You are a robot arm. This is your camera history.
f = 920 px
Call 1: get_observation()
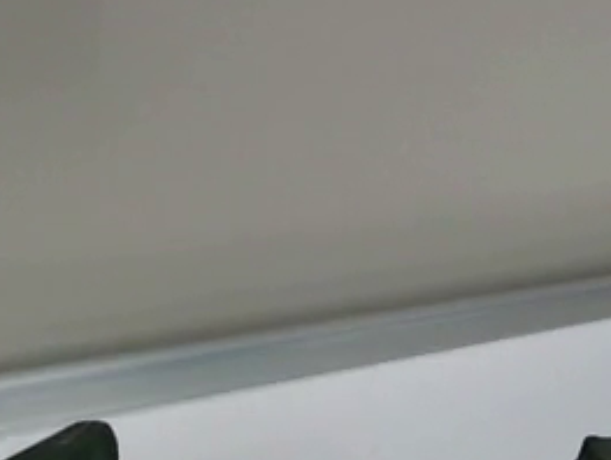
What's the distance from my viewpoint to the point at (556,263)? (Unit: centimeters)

Approximately 62.2 centimeters

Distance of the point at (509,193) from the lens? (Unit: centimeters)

Approximately 56.1 centimeters

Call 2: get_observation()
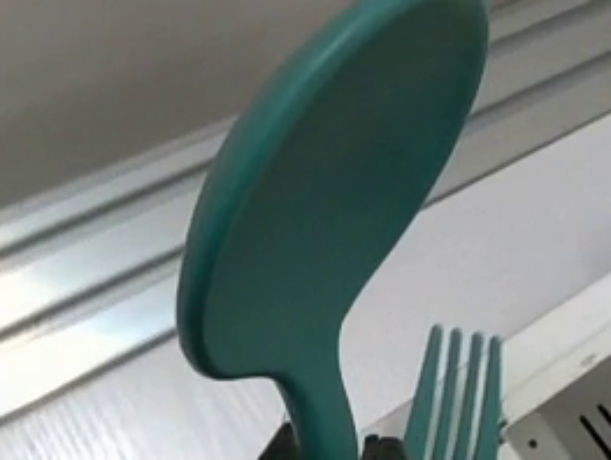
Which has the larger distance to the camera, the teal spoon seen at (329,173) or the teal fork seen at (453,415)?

The teal fork

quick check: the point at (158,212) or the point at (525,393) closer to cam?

The point at (525,393)

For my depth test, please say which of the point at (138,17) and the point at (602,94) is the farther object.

The point at (602,94)

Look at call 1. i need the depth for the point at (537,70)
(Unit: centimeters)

Approximately 50.2 centimeters

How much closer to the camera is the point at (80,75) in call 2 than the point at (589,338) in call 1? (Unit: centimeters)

22.0 centimeters

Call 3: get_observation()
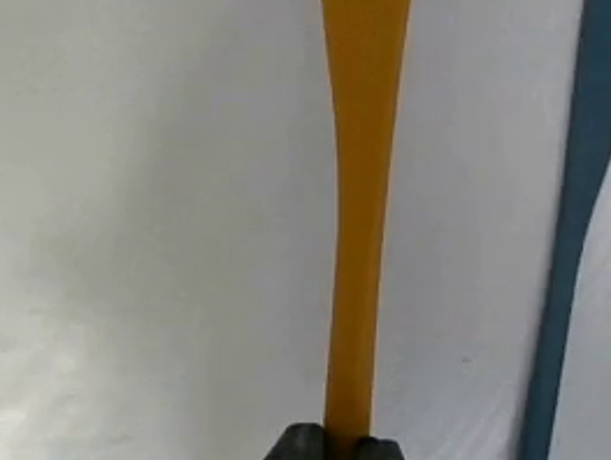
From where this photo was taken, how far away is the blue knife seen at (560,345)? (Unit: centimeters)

Approximately 21.5 centimeters

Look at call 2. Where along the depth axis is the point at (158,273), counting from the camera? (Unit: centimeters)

Approximately 35.9 centimeters

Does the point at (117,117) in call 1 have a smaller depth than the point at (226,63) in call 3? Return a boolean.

False

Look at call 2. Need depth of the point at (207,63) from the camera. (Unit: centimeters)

Approximately 39.0 centimeters

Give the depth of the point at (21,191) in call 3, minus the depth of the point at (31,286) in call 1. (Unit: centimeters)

-29.4 centimeters

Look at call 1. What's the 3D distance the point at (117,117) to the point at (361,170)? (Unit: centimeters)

Approximately 13.7 centimeters

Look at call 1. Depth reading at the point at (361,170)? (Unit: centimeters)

Approximately 51.1 centimeters

